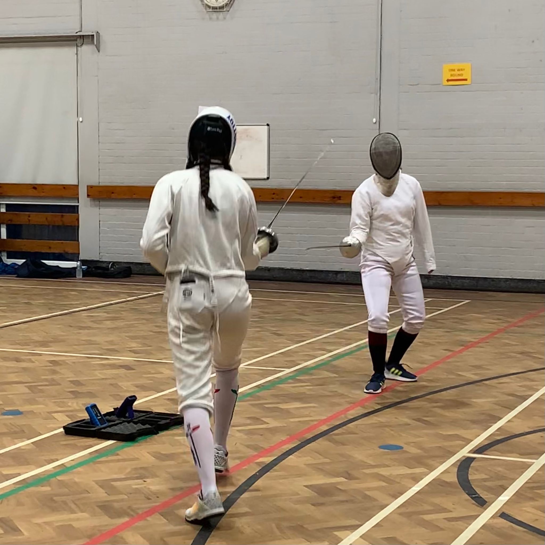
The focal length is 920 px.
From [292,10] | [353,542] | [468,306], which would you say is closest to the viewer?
[353,542]

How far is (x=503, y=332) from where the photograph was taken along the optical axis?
7.35m

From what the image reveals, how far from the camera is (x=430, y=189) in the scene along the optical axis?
403 inches

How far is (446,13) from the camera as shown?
997 cm

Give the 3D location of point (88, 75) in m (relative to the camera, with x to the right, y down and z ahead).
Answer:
(-2.29, -2.44, 11.38)

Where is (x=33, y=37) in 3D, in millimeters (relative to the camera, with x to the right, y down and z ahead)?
(-2988, -2944, 11477)

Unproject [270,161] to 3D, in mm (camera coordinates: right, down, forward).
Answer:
(-23, -1304, 10758)

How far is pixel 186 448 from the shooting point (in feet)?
13.3

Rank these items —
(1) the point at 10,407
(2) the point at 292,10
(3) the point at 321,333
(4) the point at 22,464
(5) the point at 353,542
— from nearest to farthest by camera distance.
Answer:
(5) the point at 353,542, (4) the point at 22,464, (1) the point at 10,407, (3) the point at 321,333, (2) the point at 292,10

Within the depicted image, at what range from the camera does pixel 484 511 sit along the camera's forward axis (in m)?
3.23

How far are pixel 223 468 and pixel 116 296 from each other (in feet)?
19.6

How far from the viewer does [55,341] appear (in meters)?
6.74

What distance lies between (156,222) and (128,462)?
1296 millimetres

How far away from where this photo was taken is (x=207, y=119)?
3.13 metres

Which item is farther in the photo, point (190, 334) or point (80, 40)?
point (80, 40)

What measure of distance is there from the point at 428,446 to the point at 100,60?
8441 mm

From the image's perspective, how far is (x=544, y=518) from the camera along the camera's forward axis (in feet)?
10.3

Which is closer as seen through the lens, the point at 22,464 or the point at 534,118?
the point at 22,464

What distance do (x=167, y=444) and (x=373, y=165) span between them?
2.09m

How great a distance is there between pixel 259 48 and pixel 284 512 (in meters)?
8.22

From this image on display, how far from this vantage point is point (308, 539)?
297cm

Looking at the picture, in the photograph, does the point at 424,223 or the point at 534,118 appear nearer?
the point at 424,223

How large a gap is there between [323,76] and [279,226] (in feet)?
5.91
